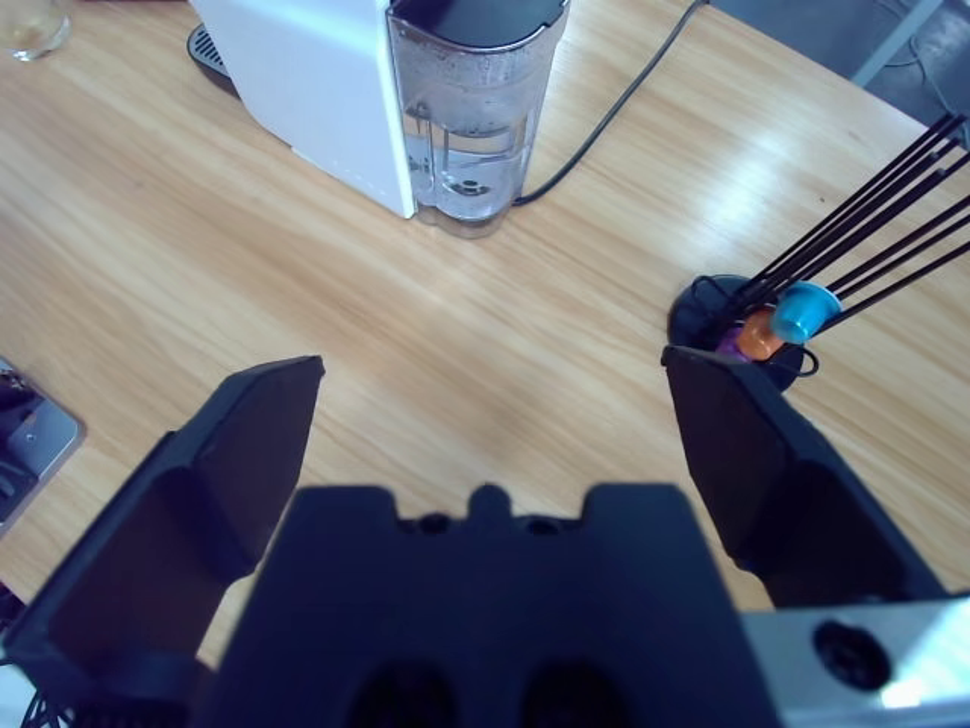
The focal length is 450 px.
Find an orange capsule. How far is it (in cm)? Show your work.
Position in the image: (760, 342)
Edges: (746, 321), (776, 351)
Span in pixels = sqrt((776 - 746)^2 + (351 - 321)^2) = 42 px
Physical span ≈ 2.7 cm
Depth = focal length * physical span / span in pixels = 450 * 2.7 / 42 = 28.9 cm
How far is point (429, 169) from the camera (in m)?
0.322
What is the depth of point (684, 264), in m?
0.391
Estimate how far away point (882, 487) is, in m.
0.347
